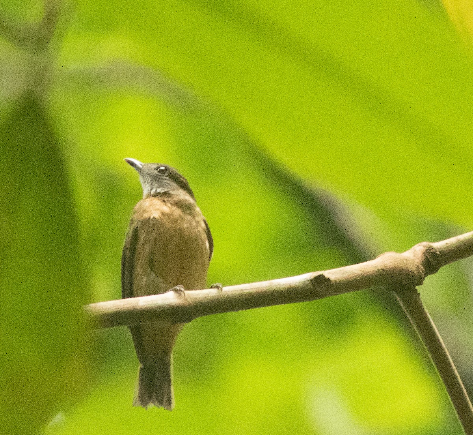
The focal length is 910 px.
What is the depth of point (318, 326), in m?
0.52
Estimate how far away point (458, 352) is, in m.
0.55
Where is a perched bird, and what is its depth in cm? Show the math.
Pixel: (161, 268)
Endpoints: (153, 404), (168, 167)
Apparent span = sqrt((168 - 153)^2 + (404 - 167)^2) = 237 px
True span: about 13.5 cm
Depth = focal length * true span / apparent span = 910 * 13.5 / 237 = 51.8 cm
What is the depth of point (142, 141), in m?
0.39
